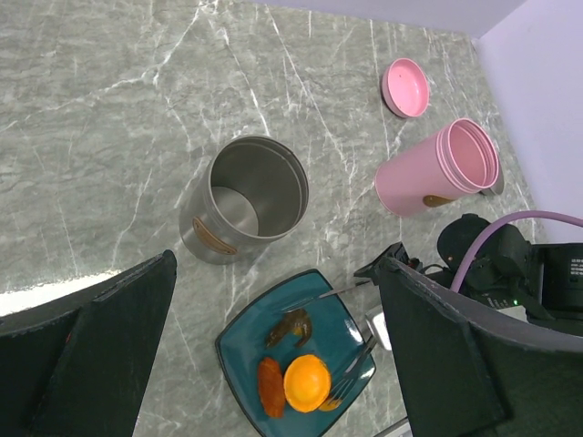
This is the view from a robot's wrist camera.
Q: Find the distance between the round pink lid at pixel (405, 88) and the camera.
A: Looks like 27.5 in.
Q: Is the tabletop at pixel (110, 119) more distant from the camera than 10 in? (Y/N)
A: Y
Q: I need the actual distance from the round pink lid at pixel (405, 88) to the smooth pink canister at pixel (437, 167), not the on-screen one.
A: Roughly 10.8 in.
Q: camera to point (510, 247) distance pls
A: Looks like 12.7 in.
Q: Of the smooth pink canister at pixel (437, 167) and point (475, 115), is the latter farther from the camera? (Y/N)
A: Y
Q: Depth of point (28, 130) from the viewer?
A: Maybe 15.9 in.
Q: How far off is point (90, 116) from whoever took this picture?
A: 17.2 in, roughly.
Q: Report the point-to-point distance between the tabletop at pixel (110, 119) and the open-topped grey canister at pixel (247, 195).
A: Estimated: 7.7 in.
